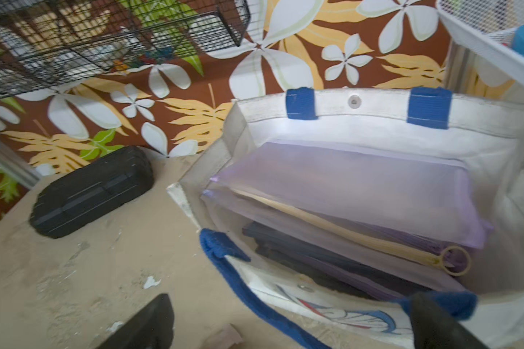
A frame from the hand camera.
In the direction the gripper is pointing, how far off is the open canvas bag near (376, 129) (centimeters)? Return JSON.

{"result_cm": 21.6}

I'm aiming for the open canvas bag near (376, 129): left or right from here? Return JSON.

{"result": "right"}

